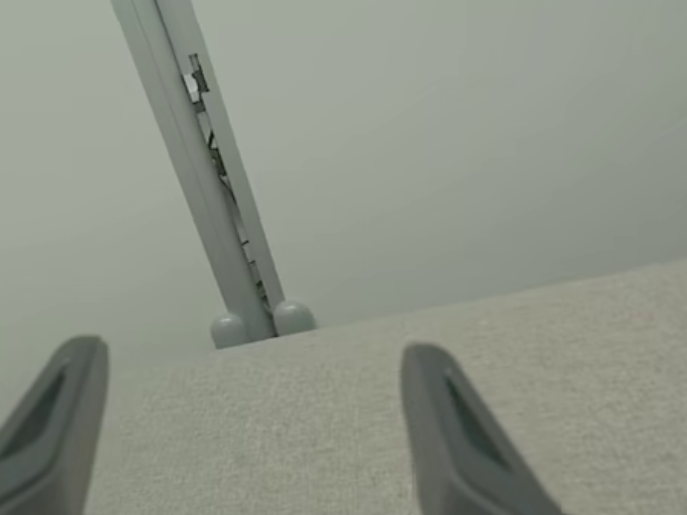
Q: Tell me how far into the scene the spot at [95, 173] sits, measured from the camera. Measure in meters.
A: 0.740
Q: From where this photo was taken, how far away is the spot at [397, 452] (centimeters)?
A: 32.2
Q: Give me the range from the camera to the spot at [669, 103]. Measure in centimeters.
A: 67.9
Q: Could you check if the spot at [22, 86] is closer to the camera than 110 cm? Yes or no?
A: yes
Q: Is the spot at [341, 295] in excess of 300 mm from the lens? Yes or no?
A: yes
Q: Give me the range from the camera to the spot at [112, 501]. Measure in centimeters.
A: 33.5
